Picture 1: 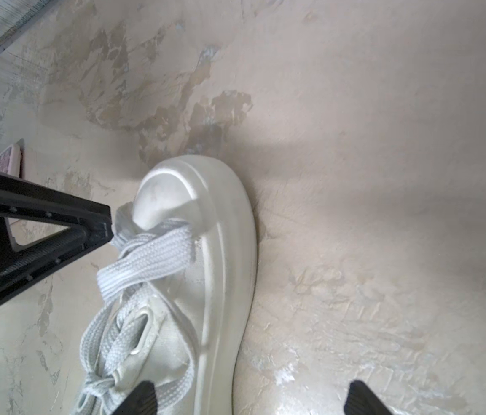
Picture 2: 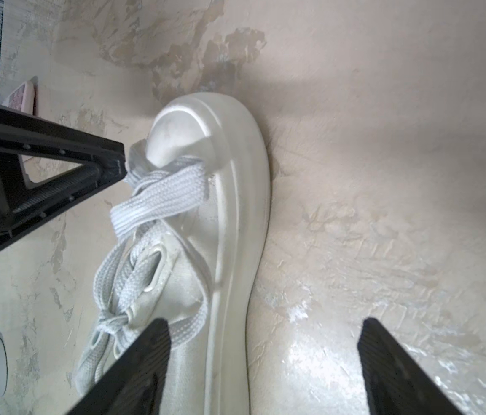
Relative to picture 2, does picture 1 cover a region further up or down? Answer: up
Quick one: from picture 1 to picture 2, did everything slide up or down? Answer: up
